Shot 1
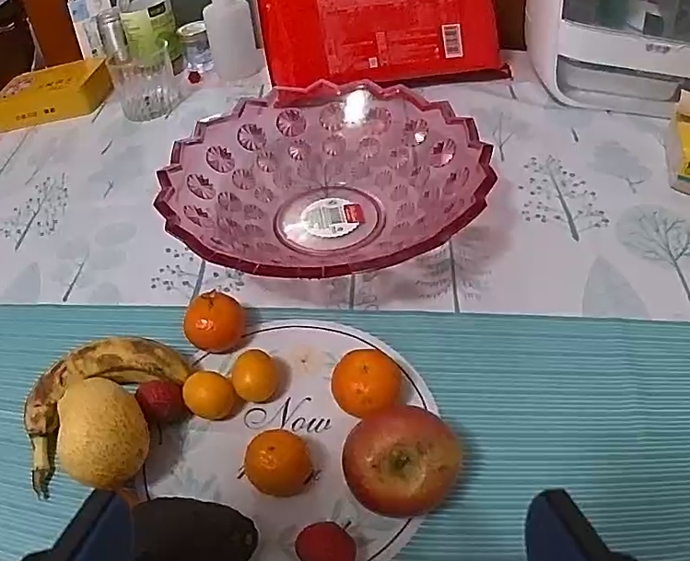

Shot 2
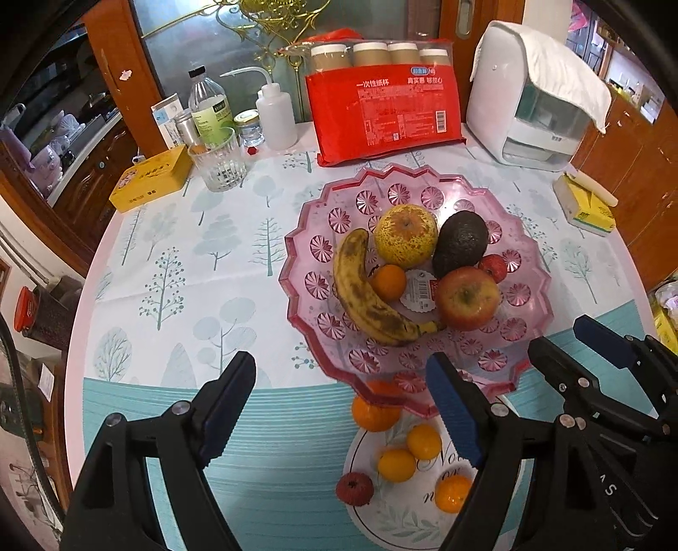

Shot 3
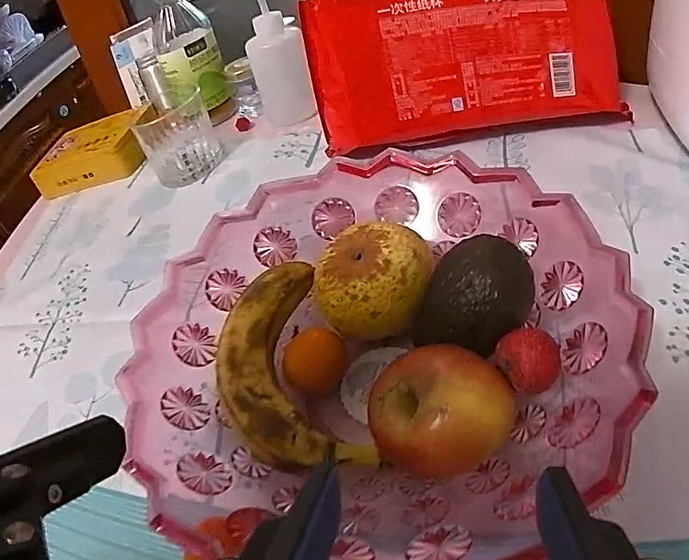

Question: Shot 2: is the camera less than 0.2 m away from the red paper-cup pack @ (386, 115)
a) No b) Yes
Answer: a) No

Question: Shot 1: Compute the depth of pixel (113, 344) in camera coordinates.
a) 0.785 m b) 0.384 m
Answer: b) 0.384 m

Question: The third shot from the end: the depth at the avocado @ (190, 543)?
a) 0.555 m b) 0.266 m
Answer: b) 0.266 m

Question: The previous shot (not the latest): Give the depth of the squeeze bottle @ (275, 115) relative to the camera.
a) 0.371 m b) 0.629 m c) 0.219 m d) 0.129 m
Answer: a) 0.371 m

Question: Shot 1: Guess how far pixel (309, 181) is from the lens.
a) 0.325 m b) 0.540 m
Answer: b) 0.540 m

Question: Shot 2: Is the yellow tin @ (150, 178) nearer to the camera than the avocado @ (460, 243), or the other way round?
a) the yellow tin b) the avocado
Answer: b) the avocado

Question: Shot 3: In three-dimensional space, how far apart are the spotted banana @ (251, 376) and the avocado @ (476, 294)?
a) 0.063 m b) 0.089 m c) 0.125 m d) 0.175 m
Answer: c) 0.125 m

